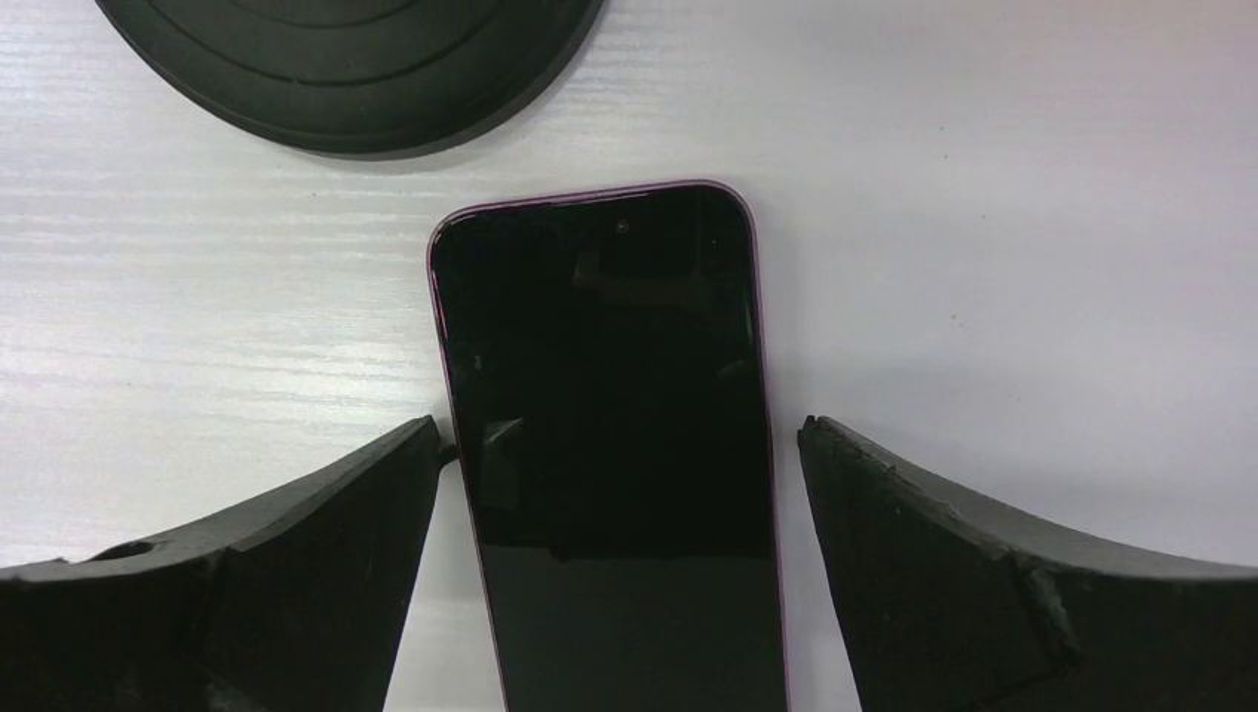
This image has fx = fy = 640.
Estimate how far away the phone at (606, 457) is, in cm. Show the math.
True size: about 7.1 cm
Endpoints: (463, 469), (768, 444)
Size in pixels = sqrt((768 - 463)^2 + (469 - 444)^2) = 306 px
Depth = focal length * true size / size in pixels = 640 * 7.1 / 306 = 14.8 cm
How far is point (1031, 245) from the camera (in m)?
0.15
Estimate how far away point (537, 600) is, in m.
0.15
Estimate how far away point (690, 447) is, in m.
0.15
